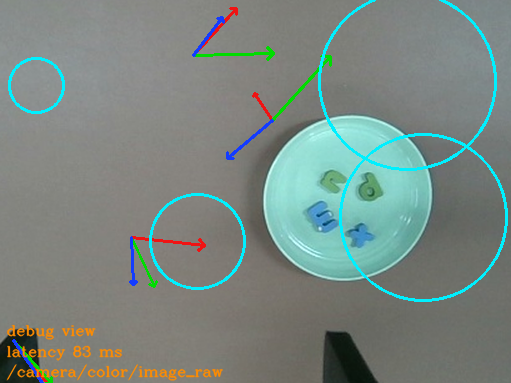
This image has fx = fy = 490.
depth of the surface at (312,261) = 60.8 centimetres.
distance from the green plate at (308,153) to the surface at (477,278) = 27.5 centimetres.
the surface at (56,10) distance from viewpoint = 54.1 centimetres.
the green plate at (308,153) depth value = 59.0 centimetres.
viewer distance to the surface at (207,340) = 63.2 centimetres.
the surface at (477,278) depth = 64.4 centimetres.
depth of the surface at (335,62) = 58.0 centimetres.
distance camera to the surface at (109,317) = 61.5 centimetres.
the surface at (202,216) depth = 60.1 centimetres.
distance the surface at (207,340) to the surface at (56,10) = 44.9 centimetres.
